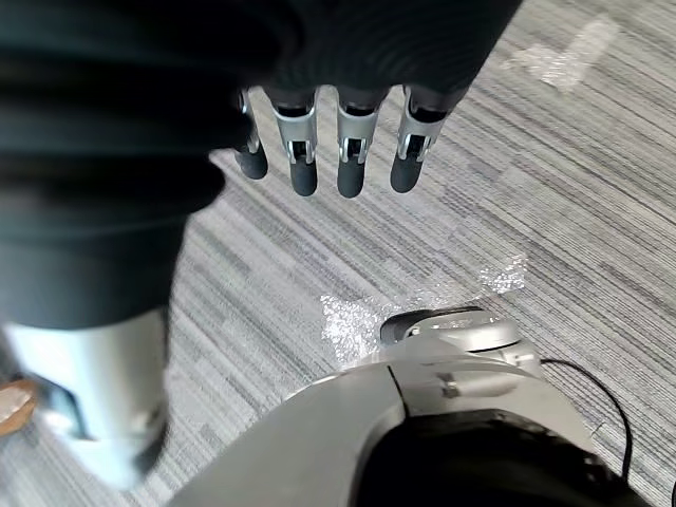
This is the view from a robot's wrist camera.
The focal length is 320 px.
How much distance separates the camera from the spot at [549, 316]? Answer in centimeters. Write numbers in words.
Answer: Fifty-five centimetres
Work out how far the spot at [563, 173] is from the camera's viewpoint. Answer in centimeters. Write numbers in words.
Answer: Fifty-six centimetres
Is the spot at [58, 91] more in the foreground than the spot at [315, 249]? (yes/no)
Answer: Yes
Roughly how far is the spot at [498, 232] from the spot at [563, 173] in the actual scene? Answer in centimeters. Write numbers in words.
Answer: Fifteen centimetres
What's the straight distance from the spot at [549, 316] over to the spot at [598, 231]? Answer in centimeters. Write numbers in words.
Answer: Sixteen centimetres
